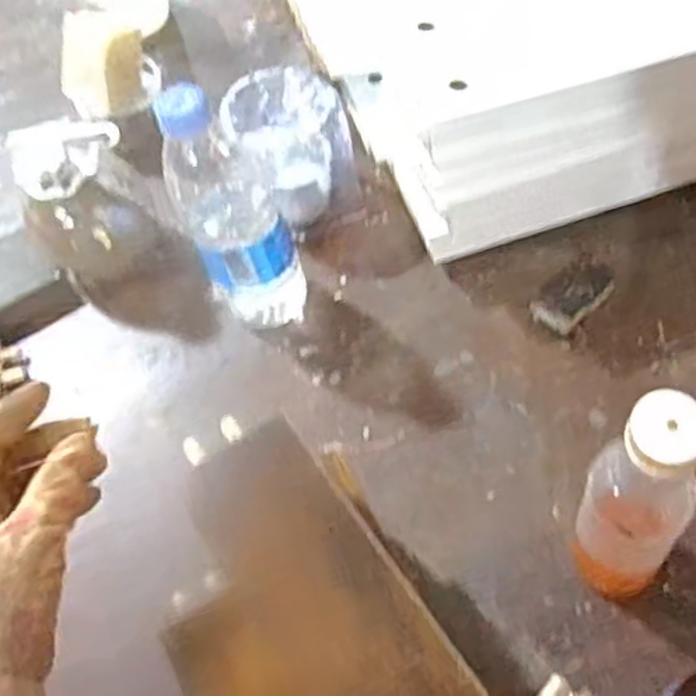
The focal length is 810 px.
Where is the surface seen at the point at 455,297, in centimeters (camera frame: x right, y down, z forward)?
(9.5, -4.2, 66.9)

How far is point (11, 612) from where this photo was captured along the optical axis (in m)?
0.40

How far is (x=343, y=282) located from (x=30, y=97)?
37.4 cm

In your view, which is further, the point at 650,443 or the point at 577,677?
the point at 577,677

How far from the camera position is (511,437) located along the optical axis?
1.955ft

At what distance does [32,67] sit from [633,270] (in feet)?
1.99

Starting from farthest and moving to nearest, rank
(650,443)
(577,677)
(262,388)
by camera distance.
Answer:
1. (262,388)
2. (577,677)
3. (650,443)

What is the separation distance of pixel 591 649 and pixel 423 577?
0.402ft

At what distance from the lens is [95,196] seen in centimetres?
66.1

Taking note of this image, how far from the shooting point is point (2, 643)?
0.40 metres

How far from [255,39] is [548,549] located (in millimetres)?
589

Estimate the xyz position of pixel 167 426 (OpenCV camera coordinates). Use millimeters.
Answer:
(-125, 59, 645)

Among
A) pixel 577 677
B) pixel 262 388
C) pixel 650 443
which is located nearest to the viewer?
pixel 650 443

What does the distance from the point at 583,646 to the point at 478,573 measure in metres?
0.09

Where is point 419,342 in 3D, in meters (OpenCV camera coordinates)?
(0.063, -0.004, 0.651)

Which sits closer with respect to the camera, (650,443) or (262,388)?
(650,443)

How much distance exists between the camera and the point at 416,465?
595 mm

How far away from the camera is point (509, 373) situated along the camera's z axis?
2.047ft

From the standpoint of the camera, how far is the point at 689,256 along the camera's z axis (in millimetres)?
658

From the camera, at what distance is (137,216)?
0.68 metres

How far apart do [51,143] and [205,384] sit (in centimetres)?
20.2

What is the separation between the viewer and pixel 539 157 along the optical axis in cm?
61.0
